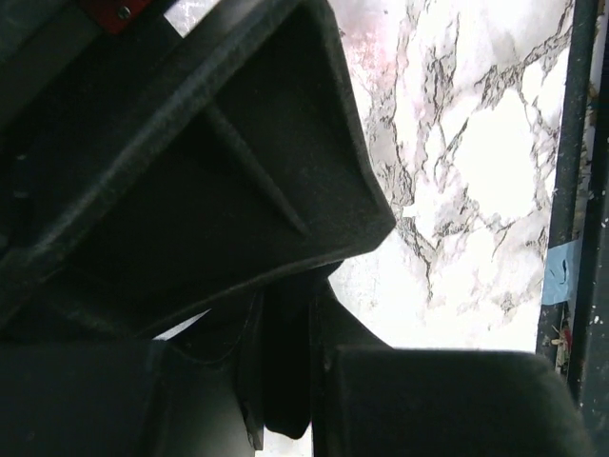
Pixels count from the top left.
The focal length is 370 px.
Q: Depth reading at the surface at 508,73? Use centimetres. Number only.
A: 16.5
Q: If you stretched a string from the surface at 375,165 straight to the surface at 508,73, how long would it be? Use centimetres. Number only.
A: 7.3
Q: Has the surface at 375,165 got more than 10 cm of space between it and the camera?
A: Yes
